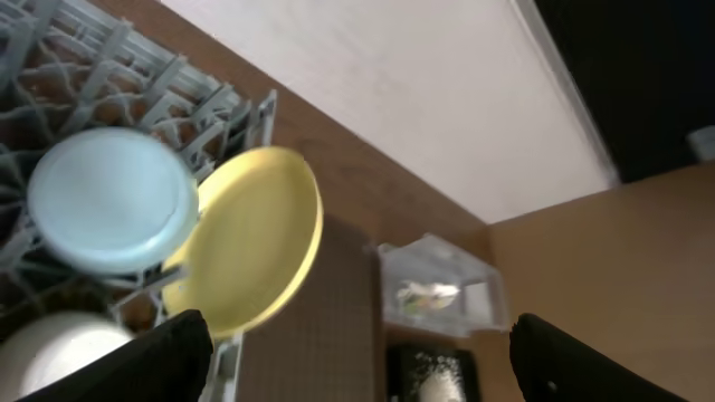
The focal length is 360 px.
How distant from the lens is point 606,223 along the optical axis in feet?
3.17

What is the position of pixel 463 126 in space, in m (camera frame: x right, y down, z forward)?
(0.211, -0.155, 0.747)

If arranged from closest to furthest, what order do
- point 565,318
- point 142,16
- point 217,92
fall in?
1. point 217,92
2. point 142,16
3. point 565,318

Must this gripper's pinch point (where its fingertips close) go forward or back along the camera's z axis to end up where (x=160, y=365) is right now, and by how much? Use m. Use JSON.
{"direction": "back", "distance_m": 0.020}

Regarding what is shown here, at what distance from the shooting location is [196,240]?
0.37m

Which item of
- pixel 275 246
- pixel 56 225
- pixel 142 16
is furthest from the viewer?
pixel 142 16

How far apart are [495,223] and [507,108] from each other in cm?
54.7

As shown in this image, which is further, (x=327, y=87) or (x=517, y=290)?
(x=517, y=290)

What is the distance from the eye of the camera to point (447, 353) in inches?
28.63

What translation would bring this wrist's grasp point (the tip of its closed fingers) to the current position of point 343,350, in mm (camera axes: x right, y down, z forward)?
(-24, 182, 431)

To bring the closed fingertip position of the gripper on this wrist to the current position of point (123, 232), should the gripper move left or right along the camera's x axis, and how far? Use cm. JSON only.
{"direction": "left", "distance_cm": 16.8}

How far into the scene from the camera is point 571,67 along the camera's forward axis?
665 mm

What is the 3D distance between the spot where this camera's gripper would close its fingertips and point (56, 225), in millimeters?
248

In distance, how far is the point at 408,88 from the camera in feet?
2.12

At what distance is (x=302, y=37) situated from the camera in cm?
54.7

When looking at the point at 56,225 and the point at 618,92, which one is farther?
the point at 618,92

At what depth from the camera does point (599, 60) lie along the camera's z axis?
0.66 meters

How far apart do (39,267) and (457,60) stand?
1.944 feet

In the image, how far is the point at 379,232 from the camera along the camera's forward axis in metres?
0.70

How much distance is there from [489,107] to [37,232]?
2.255 feet

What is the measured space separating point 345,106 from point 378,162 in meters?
0.15

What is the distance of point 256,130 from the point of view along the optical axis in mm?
440

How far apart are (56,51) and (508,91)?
0.65 m

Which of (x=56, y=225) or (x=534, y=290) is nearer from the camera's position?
(x=56, y=225)

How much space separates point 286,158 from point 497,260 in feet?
3.09

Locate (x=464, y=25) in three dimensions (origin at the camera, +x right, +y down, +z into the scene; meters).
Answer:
(0.155, -0.264, 0.540)

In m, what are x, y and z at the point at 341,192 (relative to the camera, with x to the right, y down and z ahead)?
(-0.034, -0.016, 0.652)
